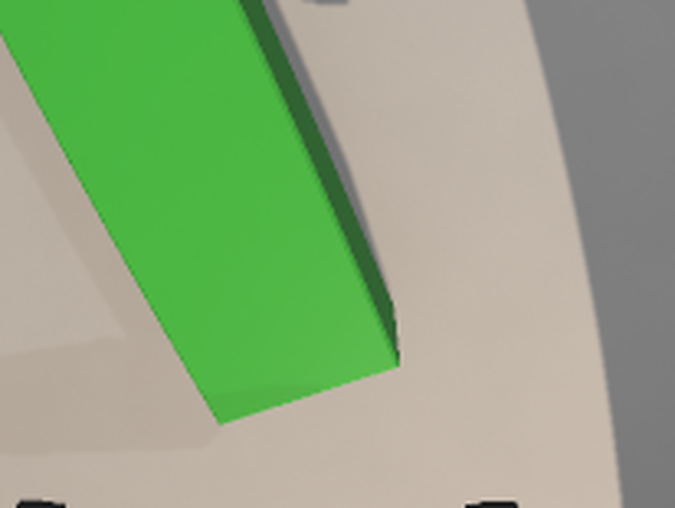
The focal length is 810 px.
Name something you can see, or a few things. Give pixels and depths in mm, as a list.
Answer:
- block [201,155]: 133 mm

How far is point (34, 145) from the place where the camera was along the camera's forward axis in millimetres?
158

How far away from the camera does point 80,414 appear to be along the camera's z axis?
18.6cm

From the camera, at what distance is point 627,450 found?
18.9cm

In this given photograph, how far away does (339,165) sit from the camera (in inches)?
6.30

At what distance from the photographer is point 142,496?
196mm

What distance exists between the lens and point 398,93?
0.154 m
